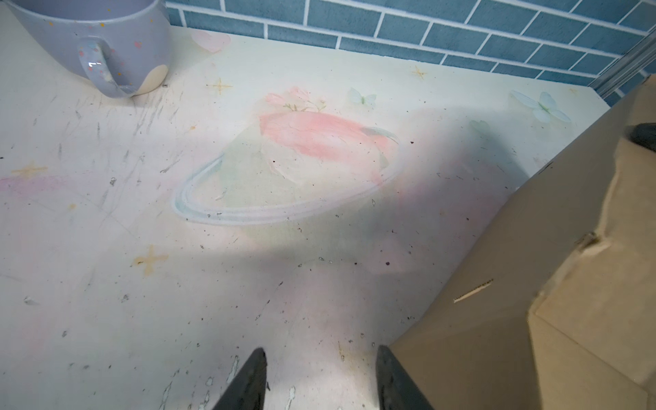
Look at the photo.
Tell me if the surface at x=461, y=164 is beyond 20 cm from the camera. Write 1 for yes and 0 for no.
1

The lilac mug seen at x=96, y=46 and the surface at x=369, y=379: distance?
Approx. 32.9 cm

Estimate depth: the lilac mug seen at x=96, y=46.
Approx. 18.4 cm

